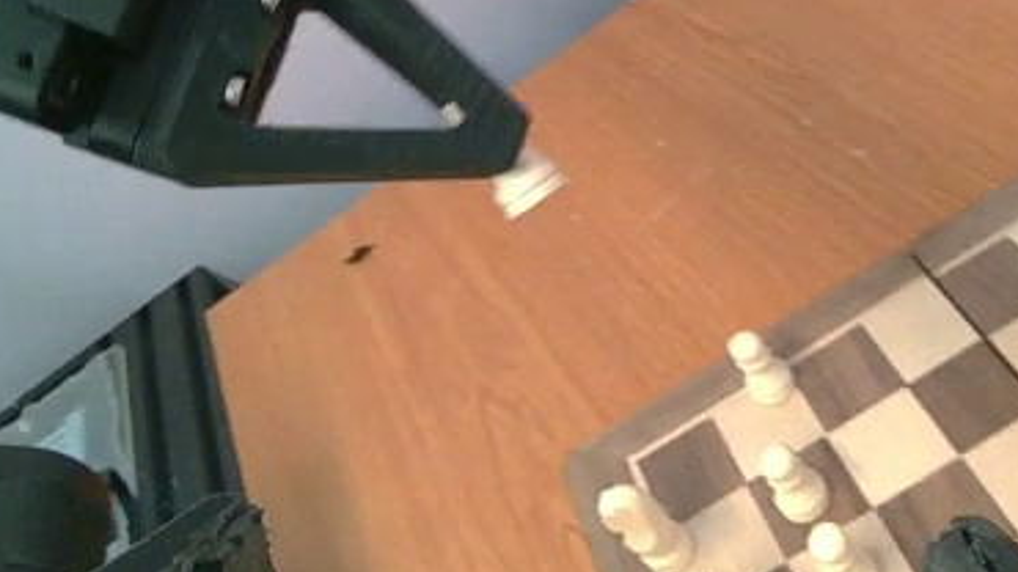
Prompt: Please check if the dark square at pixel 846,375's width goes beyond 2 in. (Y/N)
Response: N

